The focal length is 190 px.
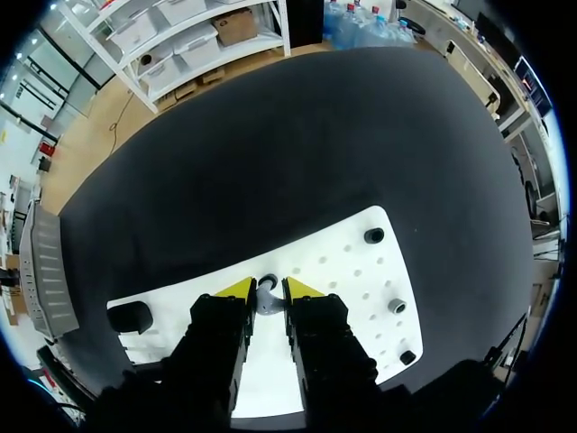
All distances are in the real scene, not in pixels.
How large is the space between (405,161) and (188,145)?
0.659 feet

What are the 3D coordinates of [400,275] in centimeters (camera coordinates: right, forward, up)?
(9.4, 11.6, -4.9)

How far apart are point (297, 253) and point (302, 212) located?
30 mm

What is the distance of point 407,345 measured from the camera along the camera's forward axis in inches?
3.99

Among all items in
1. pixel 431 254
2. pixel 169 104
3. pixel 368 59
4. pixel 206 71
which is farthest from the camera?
pixel 169 104

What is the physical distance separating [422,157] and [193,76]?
1.447 meters

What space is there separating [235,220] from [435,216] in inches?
6.81

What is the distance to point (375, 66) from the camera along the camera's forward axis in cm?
16.4

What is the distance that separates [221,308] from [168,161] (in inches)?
5.99

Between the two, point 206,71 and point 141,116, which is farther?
point 141,116

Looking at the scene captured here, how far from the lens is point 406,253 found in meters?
0.124

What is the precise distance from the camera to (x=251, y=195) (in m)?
0.145

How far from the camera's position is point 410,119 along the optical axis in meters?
0.145

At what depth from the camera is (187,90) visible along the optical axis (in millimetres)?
1104

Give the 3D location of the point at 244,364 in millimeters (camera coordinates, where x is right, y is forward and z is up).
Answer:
(-25, 113, -122)

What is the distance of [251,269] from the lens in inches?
5.02

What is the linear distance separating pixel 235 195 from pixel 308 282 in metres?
0.085

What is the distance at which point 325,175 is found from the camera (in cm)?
14.2

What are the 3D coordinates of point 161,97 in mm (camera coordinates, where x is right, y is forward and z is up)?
(-917, 1120, 899)

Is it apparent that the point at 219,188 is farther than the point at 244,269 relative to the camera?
Yes

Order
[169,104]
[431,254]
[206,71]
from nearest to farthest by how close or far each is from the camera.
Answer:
[431,254] → [206,71] → [169,104]

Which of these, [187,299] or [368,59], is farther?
[368,59]

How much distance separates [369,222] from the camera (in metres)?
0.125
